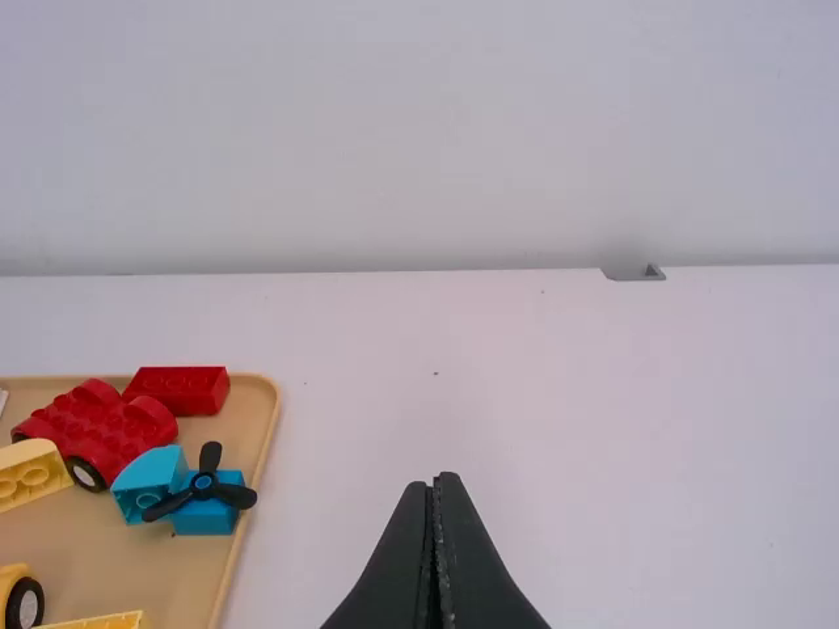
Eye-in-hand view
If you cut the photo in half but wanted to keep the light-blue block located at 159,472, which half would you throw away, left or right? right
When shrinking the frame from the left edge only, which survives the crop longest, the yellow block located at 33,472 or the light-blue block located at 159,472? the light-blue block
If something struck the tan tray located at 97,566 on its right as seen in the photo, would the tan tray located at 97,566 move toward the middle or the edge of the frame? the edge
